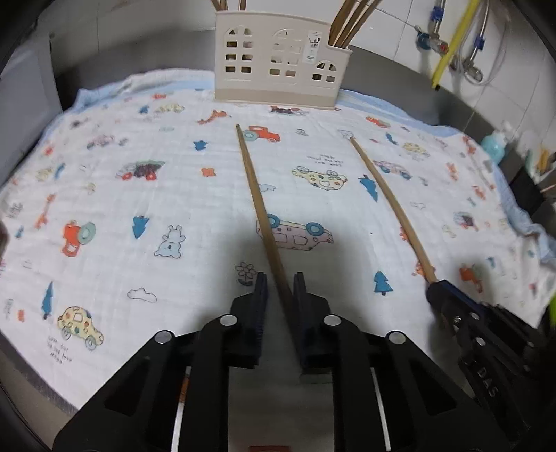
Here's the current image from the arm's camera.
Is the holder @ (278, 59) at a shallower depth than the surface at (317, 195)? No.
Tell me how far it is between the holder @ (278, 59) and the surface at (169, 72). Roughly 22.5 cm.
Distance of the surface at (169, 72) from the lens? Roughly 28.7 cm.
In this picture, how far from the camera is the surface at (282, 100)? Roughly 27.8 cm.
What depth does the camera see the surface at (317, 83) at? Roughly 26.2 cm.
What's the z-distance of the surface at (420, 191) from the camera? Roughly 21.3 cm.
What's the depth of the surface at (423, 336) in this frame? Roughly 11.5 cm.
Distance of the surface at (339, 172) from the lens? Roughly 20.1 cm.
